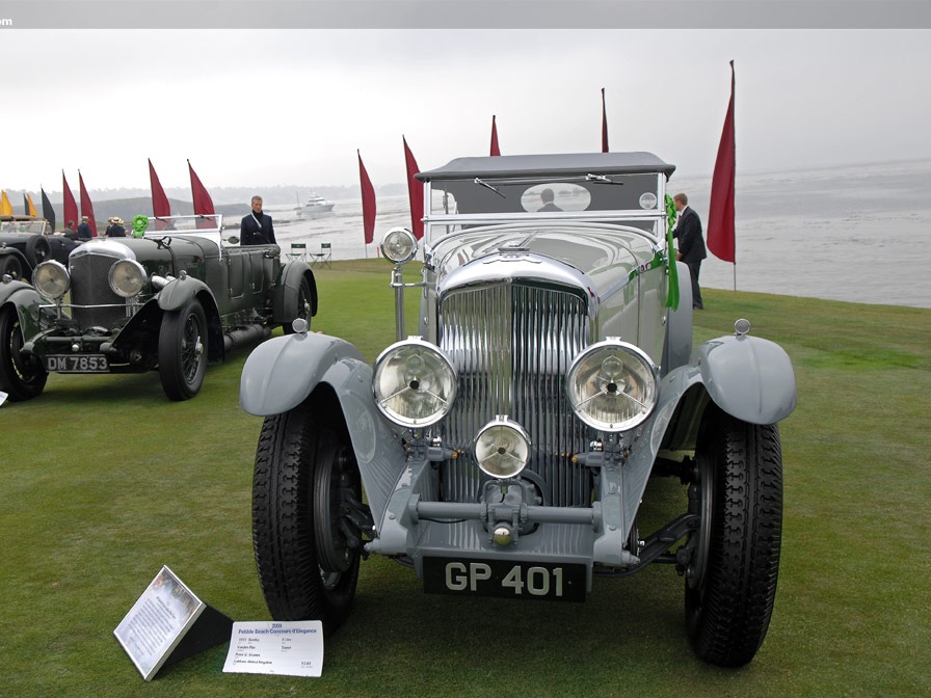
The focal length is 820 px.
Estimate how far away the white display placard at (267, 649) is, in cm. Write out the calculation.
Edges: (228, 646), (324, 651)
Real size ≈ 31.8 cm
Apparent size = √((324 - 228)² + (651 - 646)²) = 96 px
Depth = focal length × real size / apparent size = 820 × 31.8 / 96 = 271.6 cm
